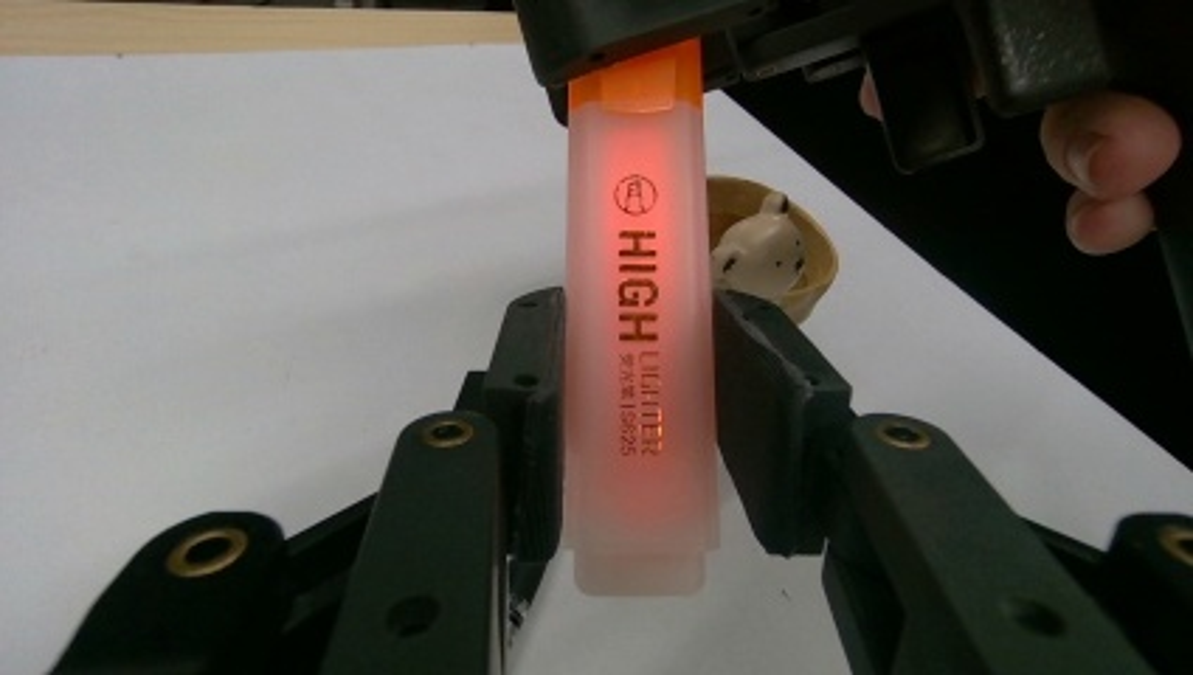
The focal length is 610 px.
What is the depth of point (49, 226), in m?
0.22
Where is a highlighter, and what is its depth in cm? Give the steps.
Position in the image: (640, 350)
Edge pixels: (566, 317), (710, 317)
Span in the image = 710 − 566 = 144 px
Actual span ≈ 2.2 cm
Distance from the camera = focal length × actual span / span in the image = 610 × 2.2 / 144 = 9.3 cm
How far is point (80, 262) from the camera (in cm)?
21.7
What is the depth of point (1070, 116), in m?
0.12
